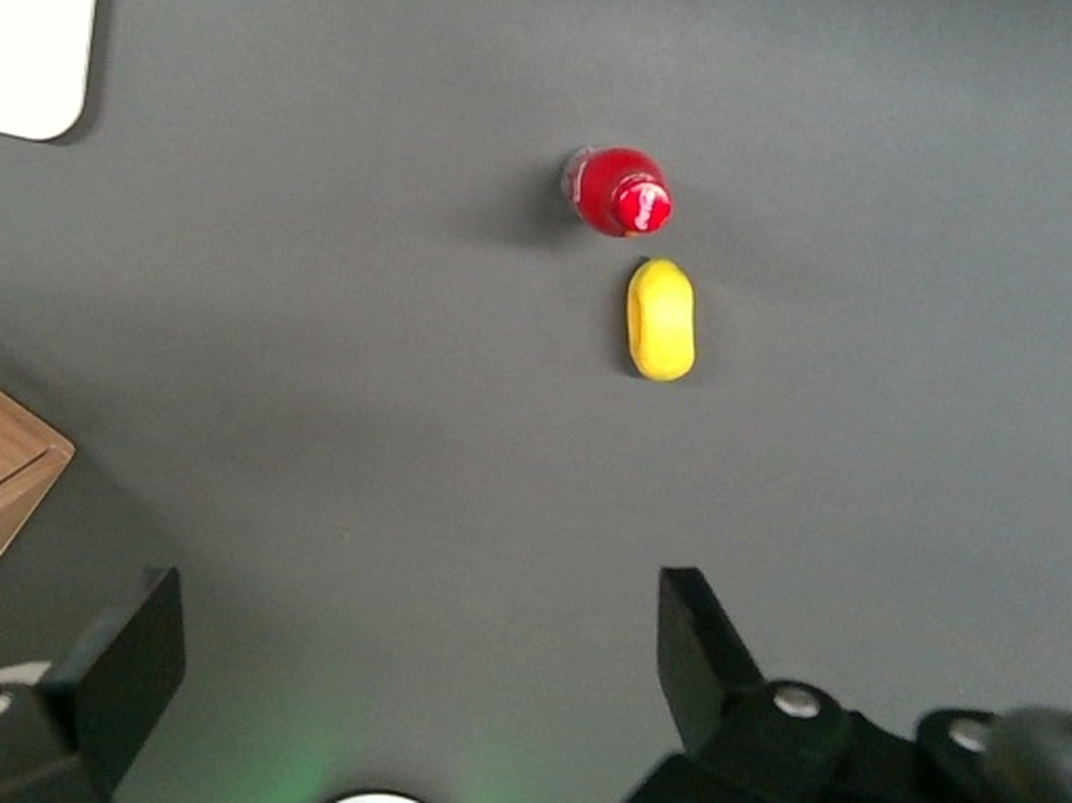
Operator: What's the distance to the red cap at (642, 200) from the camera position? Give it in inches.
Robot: 15.7in
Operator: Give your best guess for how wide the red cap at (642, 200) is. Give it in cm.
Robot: 2.8cm
